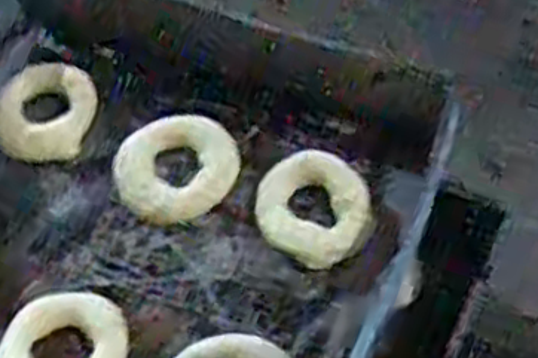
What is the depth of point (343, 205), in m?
0.640
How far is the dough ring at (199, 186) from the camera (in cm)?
67.0
